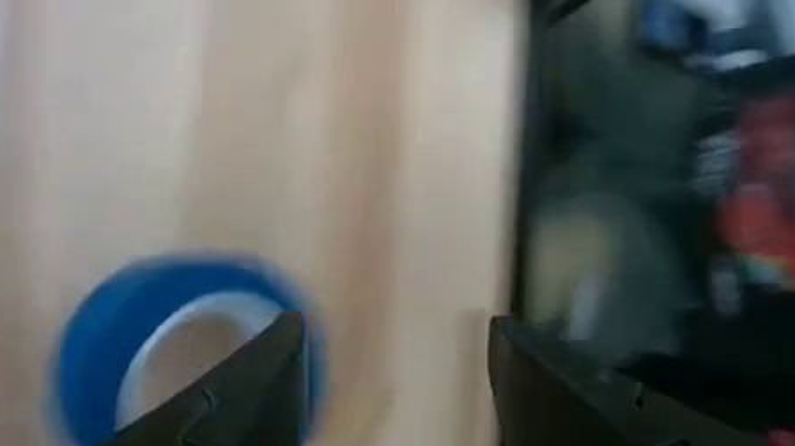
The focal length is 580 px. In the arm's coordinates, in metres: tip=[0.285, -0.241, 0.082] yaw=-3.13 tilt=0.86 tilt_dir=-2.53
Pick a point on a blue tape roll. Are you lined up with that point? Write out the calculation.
Blue tape roll: pixel (163, 289)
Spot straight below the gripper: (212, 325)
Gap right in the picture ≈ -0.019 m
Gap up in the picture ≈ 0.010 m
Picture right, in the arm's axes = (cos(yaw), sin(yaw)) = (cos(-3.13), sin(-3.13)) = (-1.000, -0.012)
Picture up, in the arm's axes = (-sin(yaw), cos(yaw)) = (0.012, -1.000)
Move = gap right × picture right + gap up × picture up = -0.019 × (-1.000, -0.012) + 0.010 × (0.012, -1.000) = (0.019, -0.010) m
Goal = tip + move = (0.285, -0.241) + (0.019, -0.010) = (0.304, -0.251) m
Length of the move = √(0.019² + (-0.010)²) = 0.021 m
Lined up (within 0.02 m)? 0.021 ≥ 0.02, so no
